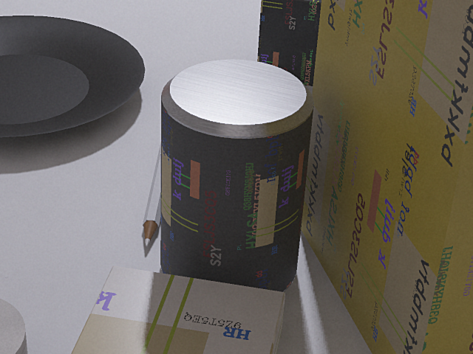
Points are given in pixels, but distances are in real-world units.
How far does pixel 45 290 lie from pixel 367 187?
177mm

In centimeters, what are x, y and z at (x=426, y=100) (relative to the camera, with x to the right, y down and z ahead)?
(7.6, -3.1, 39.1)

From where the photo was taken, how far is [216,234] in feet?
1.55

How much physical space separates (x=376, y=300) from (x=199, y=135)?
11.6 cm

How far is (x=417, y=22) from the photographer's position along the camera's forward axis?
390 mm

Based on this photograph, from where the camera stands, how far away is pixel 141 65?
69.0 cm

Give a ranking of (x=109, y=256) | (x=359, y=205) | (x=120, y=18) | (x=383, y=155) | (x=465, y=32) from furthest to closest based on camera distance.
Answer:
(x=120, y=18) > (x=109, y=256) > (x=359, y=205) > (x=383, y=155) > (x=465, y=32)

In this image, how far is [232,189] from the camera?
1.504 feet

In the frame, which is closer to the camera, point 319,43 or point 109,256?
point 319,43

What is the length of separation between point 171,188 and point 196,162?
0.03m

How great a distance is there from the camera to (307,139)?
47.0 centimetres

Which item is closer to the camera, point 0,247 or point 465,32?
point 465,32

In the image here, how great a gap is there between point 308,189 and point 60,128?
0.17 meters

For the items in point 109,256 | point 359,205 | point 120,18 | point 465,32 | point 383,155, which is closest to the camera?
point 465,32

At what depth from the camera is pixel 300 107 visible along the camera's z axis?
46.0 centimetres

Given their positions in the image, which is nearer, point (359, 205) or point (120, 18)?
point (359, 205)

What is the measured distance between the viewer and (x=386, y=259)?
448 mm

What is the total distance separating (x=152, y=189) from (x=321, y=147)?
116mm

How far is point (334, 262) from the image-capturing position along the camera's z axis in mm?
516

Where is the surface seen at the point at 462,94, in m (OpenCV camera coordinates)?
(0.084, -0.031, 0.362)

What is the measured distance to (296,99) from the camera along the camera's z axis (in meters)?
0.47

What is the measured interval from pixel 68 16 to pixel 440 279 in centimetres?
48.3

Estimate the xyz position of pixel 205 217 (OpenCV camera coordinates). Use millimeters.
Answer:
(-15, 20, 470)
